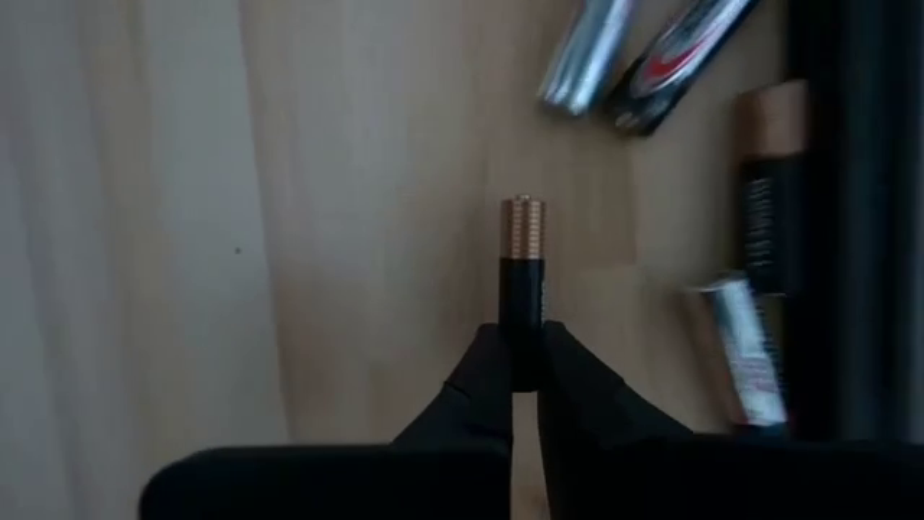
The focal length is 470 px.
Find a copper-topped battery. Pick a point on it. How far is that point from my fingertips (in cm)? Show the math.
Where the fingertips would meet: pixel (510, 341), depth ≈ 10.9 cm
Copper-topped battery: pixel (521, 208), depth ≈ 10.2 cm
Ahead = object depth - fingertip depth = 10.2 - 10.9 = -0.7 cm
Right of the fingertips ≈ 0.2 cm
Down from the fingertips ≈ -3.0 cm
Straight-line distance = √(ahead² + right² + down²) = √((-0.7)² + 0.2² + (-3.0)²) = 3.1 cm
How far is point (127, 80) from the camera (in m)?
0.110
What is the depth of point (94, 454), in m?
0.117
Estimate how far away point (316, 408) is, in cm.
11.8
